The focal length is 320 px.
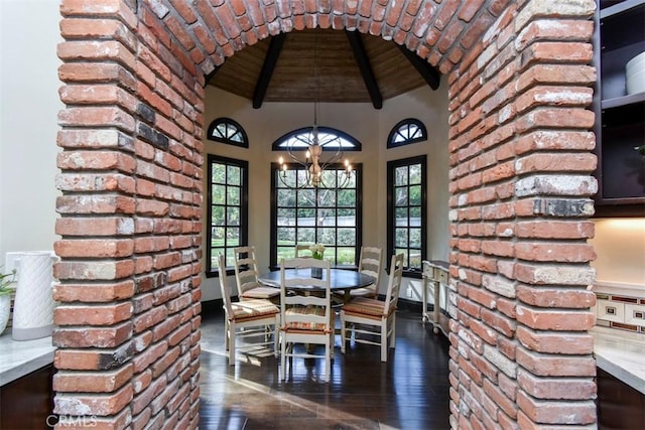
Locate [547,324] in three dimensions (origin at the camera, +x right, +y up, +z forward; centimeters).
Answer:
(72, -35, 101)

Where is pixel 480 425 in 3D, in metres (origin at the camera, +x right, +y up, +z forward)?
(0.67, -0.90, 1.35)

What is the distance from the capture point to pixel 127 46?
1.09m

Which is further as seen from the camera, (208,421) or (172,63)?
(208,421)

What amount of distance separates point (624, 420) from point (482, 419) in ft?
1.53

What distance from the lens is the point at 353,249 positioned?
213 inches

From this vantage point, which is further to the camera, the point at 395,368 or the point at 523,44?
the point at 395,368

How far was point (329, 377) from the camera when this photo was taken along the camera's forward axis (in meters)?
2.73

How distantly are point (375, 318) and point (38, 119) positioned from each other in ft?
9.40

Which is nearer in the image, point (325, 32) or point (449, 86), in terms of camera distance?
point (449, 86)

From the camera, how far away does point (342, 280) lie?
11.0 feet

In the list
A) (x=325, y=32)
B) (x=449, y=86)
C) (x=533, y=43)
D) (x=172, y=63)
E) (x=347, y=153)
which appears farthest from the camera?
(x=347, y=153)

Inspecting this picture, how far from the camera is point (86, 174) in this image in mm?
1048

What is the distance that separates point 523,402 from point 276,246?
15.1ft

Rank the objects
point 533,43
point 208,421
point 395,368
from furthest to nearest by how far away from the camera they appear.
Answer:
point 395,368 → point 208,421 → point 533,43

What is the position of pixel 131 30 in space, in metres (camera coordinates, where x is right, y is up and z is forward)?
(-0.67, 0.65, 1.11)

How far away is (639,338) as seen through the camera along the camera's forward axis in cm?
130

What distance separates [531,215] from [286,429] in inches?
78.4

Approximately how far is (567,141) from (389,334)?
2658mm

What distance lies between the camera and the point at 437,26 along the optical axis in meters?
1.39

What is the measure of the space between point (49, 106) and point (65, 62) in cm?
52

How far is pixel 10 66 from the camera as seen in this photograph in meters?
1.40

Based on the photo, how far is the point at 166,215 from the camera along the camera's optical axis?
135cm
